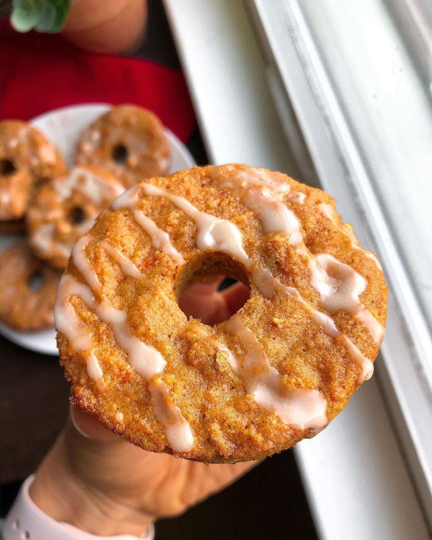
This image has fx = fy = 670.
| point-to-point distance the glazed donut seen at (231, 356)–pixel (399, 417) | 0.08 m. |
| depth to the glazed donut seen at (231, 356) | 0.17 m. |
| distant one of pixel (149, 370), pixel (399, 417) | Pixel (399, 417). |
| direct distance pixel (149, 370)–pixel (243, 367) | 0.02 m. |
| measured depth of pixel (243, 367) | 0.16 m. |
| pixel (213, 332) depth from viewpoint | 0.17 m. |
